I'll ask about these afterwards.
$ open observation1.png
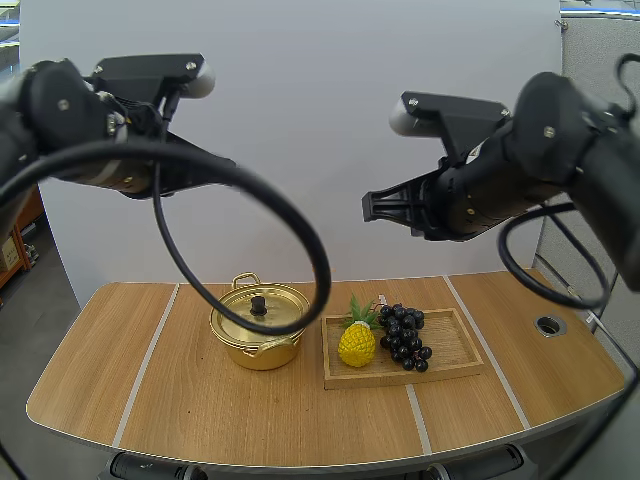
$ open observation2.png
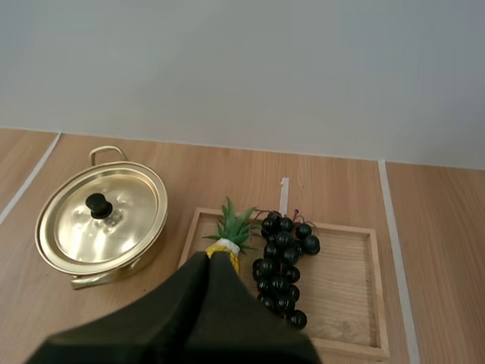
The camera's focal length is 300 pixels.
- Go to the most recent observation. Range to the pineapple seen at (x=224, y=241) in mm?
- About 370mm
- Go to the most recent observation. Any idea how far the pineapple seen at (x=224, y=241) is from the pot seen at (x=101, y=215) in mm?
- About 158mm
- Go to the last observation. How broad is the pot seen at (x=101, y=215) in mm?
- About 164mm
